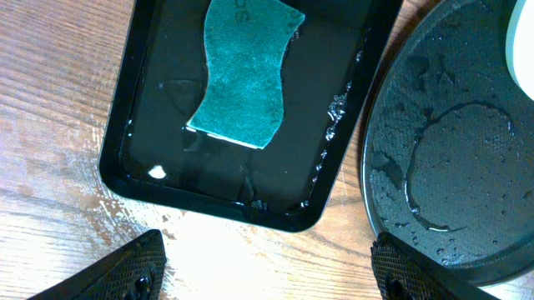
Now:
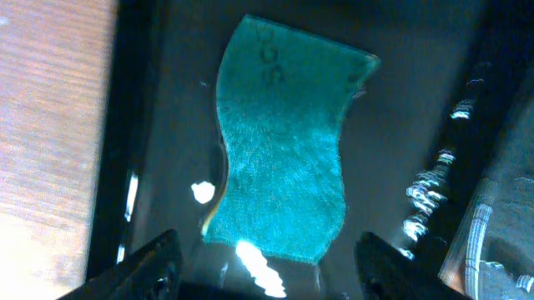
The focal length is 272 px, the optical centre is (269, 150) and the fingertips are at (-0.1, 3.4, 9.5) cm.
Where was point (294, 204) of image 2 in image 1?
[251, 105]
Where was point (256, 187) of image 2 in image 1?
[227, 91]
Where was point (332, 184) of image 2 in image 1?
[276, 95]
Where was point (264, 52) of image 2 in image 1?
[238, 0]
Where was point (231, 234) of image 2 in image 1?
[208, 123]
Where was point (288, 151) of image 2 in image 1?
[249, 68]
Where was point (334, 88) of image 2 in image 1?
[279, 29]
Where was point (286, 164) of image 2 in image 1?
[248, 77]
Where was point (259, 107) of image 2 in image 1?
[232, 36]
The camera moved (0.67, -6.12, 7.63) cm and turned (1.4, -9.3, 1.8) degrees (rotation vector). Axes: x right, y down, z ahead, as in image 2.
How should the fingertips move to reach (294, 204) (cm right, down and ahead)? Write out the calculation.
Same point in image 1: (251, 105)
Lens distortion: small
Without the rotation = (251, 105) rotated by (-1.4, 9.3, -1.8) degrees = (294, 112)
Shift in y = 112 - 204 = -92 px
Pixels from centre = 112 - 150 = -38 px
Depth = (focal length · move down - pixels from centre · move ahead) / shift = (272 · (-6.12) - (-38) · 7.63) / (-92) = (-1664.64 - (-289.94)) / (-92) = -1374.7 / (-92) = 14.9 cm
Right of the camera = (x - centre x) · depth / focal length = (294 - 269) · 14.9 / 272 = 1.4 cm
Down from the camera = (y - centre y) · depth / focal length = (204 - 150) · 14.9 / 272 = 3.0 cm
From the fingertips = (right, down, depth) - fingertips = (1.4, 3.0, 14.9) - (-0.1, 3.4, 9.5) = (1.5, -0.4, 5.4) cm
If I closed now, would that point be between the fingertips? no
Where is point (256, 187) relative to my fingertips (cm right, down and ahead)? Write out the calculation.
Same point in image 1: (227, 91)
Lens distortion: small
Without the rotation = (227, 91) rotated by (-1.4, 9.3, -1.8) degrees = (270, 99)
Shift in y = 99 - 187 = -88 px
Pixels from centre = 99 - 150 = -51 px
Depth = (focal length · move down - pixels from centre · move ahead) / shift = (272 · (-6.12) - (-51) · 7.63) / (-88) = (-1664.64 - (-389.13)) / (-88) = -1275.51 / (-88) = 14.5 cm
Right of the camera = (x - centre x) · depth / focal length = (256 - 269) · 14.5 / 272 = -0.7 cm
Down from the camera = (y - centre y) · depth / focal length = (187 - 150) · 14.5 / 272 = 2.0 cm
From the fingertips = (right, down, depth) - fingertips = (-0.7, 2.0, 14.5) - (-0.1, 3.4, 9.5) = (-0.6, -1.4, 5.0) cm
If I closed now, would that point be between the fingertips? no
